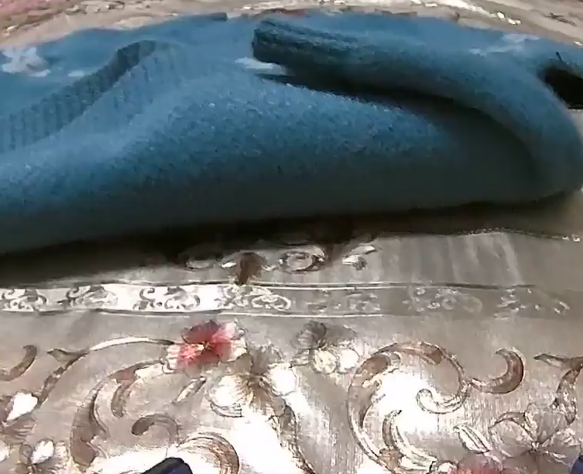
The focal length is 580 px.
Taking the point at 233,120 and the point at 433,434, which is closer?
the point at 433,434

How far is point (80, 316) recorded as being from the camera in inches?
7.75

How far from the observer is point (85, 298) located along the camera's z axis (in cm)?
20.5

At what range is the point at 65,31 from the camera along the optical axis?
640 millimetres

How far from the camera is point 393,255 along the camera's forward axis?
21.1cm

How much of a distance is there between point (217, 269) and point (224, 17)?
16.51 inches

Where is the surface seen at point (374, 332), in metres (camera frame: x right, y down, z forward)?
(0.026, 0.030, 0.178)

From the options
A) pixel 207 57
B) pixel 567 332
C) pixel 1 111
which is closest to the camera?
pixel 567 332

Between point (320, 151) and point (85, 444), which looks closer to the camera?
point (85, 444)

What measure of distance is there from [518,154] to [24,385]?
197 millimetres

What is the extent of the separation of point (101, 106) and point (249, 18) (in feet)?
1.096

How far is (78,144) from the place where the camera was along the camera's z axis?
22.5 centimetres

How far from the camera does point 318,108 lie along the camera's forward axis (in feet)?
0.703

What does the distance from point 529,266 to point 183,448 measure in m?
0.138

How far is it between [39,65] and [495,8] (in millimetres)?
529

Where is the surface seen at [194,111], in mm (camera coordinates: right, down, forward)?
(-38, -49, 216)

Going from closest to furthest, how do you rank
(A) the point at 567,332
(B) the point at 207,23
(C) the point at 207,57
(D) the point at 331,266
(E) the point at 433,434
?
1. (E) the point at 433,434
2. (A) the point at 567,332
3. (D) the point at 331,266
4. (C) the point at 207,57
5. (B) the point at 207,23

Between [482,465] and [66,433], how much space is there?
0.119 meters

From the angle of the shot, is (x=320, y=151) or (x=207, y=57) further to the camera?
(x=207, y=57)

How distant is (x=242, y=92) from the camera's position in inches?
8.78

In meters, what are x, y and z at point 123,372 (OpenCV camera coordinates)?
(-0.054, 0.041, 0.173)

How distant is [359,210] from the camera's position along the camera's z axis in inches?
8.79

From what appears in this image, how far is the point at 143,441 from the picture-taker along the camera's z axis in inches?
5.93
